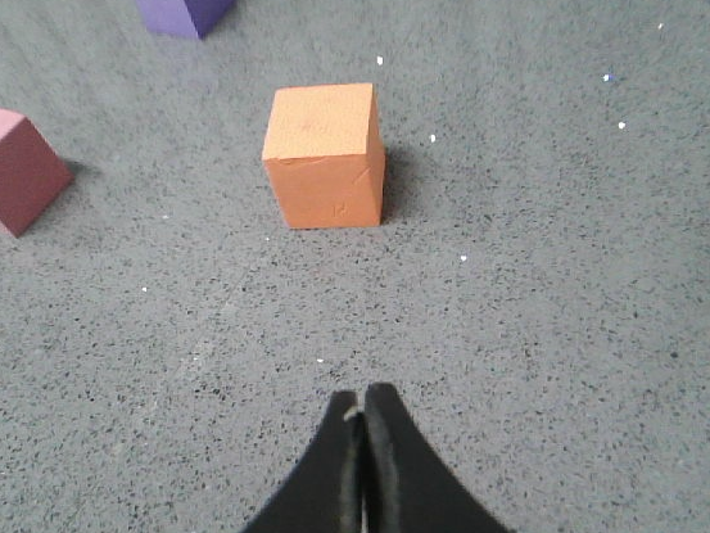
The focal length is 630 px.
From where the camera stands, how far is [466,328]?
0.32 metres

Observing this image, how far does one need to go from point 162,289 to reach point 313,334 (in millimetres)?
102

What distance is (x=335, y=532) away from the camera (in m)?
0.07

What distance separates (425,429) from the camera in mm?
294

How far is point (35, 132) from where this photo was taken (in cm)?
41.3

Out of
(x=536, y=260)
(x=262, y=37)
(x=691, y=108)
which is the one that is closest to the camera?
(x=536, y=260)

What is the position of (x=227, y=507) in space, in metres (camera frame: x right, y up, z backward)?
(-0.058, -0.109, -0.288)

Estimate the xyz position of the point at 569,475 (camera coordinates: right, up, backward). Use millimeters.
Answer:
(92, -90, -270)

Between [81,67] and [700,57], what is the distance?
0.48 m

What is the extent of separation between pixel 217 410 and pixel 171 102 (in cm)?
27.3

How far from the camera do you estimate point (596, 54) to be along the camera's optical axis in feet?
1.44

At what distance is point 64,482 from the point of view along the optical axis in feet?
1.02

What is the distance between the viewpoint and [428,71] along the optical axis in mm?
460

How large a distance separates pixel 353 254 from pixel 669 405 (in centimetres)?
17.9

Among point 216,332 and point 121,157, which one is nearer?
point 216,332

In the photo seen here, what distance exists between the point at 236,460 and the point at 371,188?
160 mm

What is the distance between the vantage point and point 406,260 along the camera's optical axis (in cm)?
35.7

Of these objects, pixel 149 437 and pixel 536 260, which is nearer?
pixel 149 437

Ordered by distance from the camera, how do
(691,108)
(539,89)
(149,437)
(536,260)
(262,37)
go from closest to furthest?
1. (149,437)
2. (536,260)
3. (691,108)
4. (539,89)
5. (262,37)

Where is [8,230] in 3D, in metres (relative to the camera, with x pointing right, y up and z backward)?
(-0.225, 0.023, -0.417)

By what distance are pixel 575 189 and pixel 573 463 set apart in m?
0.17

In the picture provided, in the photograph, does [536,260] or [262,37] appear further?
[262,37]

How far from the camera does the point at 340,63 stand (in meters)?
0.48
